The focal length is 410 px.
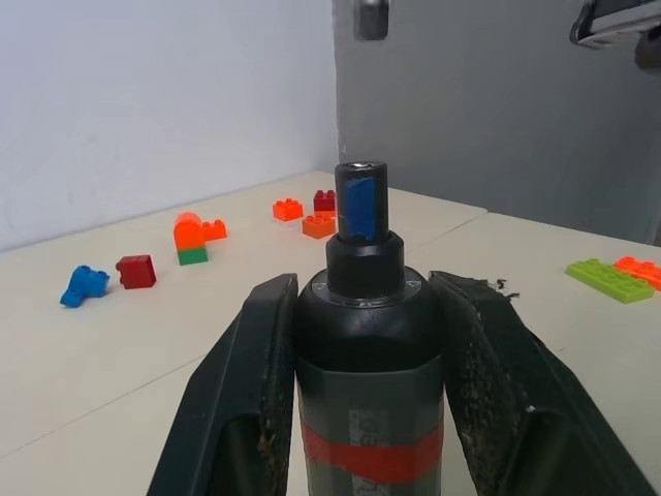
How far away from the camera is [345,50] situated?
0.79m

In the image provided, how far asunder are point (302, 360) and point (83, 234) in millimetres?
613

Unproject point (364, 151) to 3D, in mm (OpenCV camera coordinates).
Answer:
(67, -201, 831)

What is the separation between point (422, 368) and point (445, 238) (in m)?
0.43

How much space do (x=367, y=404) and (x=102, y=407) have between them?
0.26 m

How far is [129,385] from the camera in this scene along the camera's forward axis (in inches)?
11.16

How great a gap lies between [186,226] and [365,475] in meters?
0.41

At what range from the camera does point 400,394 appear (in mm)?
78

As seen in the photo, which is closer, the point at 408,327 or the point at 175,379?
the point at 408,327

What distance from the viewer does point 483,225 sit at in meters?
0.53

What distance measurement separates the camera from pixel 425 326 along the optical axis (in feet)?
0.26

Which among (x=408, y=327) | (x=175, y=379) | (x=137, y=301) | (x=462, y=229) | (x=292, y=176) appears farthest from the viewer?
(x=292, y=176)

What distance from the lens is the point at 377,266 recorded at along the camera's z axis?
0.261ft

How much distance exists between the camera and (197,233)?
17.93 inches

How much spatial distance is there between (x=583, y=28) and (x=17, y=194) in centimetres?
63.4

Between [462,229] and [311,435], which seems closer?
[311,435]

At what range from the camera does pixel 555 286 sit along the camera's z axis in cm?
37.4

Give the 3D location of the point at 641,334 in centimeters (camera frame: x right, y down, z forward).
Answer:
(23.4, 6.4, 30.3)

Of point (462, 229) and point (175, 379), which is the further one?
point (462, 229)

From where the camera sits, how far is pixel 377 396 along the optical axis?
0.08 meters

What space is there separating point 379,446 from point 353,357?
0.79 inches

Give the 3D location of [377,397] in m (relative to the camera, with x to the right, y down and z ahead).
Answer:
(0.009, 0.028, 0.078)

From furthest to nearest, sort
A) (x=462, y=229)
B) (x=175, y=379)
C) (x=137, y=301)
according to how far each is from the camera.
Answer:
(x=462, y=229), (x=137, y=301), (x=175, y=379)
